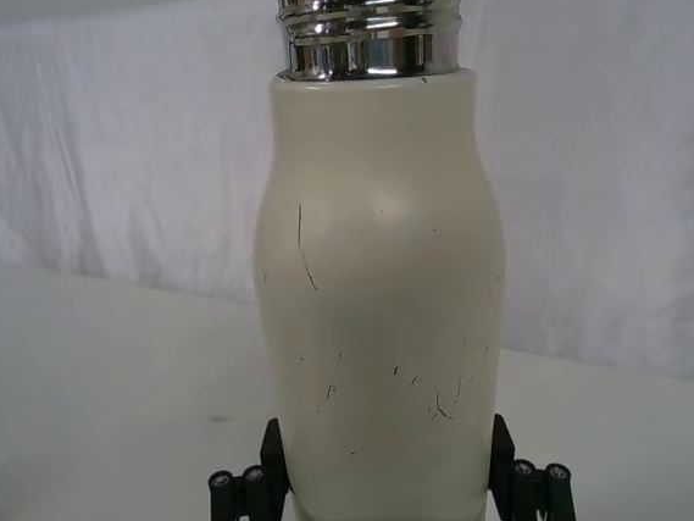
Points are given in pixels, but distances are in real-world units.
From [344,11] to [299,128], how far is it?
0.026 metres

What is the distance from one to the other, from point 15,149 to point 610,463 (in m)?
0.793

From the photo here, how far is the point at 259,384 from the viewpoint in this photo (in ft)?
1.284

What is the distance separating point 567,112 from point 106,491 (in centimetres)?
43.1

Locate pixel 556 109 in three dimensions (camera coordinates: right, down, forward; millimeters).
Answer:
(171, -124, 387)

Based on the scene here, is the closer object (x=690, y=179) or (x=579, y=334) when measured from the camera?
(x=690, y=179)

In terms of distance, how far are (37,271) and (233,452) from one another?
0.482 m

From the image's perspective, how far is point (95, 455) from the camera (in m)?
0.328

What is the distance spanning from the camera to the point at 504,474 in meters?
0.149

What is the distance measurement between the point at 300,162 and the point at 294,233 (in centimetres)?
1.6

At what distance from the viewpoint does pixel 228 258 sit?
1.963 ft

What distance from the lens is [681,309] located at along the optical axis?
1.337 ft

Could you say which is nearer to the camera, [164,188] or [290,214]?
[290,214]

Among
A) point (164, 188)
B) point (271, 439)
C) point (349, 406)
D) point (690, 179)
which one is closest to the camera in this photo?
point (349, 406)

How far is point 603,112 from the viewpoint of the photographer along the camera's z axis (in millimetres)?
376

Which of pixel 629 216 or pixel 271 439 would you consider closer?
pixel 271 439

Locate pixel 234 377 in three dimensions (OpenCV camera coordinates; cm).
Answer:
(-9.4, 9.8, 40.3)

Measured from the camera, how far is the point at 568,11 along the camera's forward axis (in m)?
0.362

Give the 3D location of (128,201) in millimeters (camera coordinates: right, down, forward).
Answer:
(-282, -76, 635)

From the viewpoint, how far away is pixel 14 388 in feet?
1.346

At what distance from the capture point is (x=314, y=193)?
109 millimetres

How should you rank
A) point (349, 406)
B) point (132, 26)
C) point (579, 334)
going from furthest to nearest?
1. point (132, 26)
2. point (579, 334)
3. point (349, 406)

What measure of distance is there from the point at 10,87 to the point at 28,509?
57.5 centimetres
